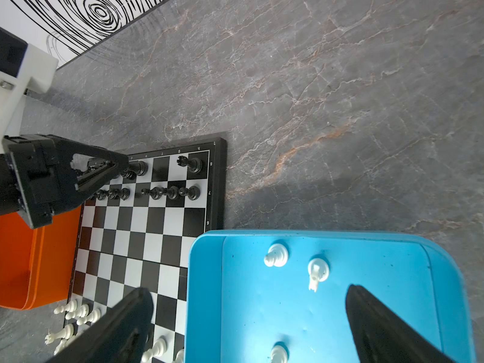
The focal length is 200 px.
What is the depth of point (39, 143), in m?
0.166
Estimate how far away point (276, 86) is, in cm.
23.3
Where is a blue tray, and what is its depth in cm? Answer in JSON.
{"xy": [206, 251], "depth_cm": 19.8}
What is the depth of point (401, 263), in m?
0.158
